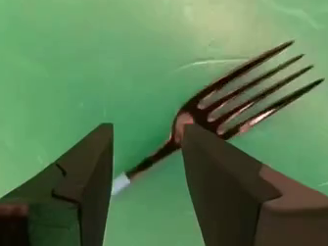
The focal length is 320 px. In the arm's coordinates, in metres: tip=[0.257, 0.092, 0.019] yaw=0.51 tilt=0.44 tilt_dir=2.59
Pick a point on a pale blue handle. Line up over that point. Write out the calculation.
Pale blue handle: pixel (121, 182)
Where the gripper would land: (159, 127)
Offset right in the picture: about -0.016 m
Offset up in the picture: about -0.025 m
Picture right, in the arm's axes = (cos(yaw), sin(yaw)) = (cos(0.51), sin(0.51)) = (0.873, 0.488)
Picture up, in the arm's axes = (-sin(yaw), cos(yaw)) = (-0.488, 0.873)
Move = offset right * picture right + offset up * picture up = -0.016 * (0.873, 0.488) + (-0.025) * (-0.488, 0.873) = (-0.002, -0.030) m
Goal = tip + move = (0.257, 0.092) + (-0.002, -0.030) = (0.255, 0.062) m
Length of the move = sqrt((-0.002)^2 + (-0.030)^2) = 0.030 m
Lined up to begin with (within 0.02 m)? 0.030 >= 0.02, so no
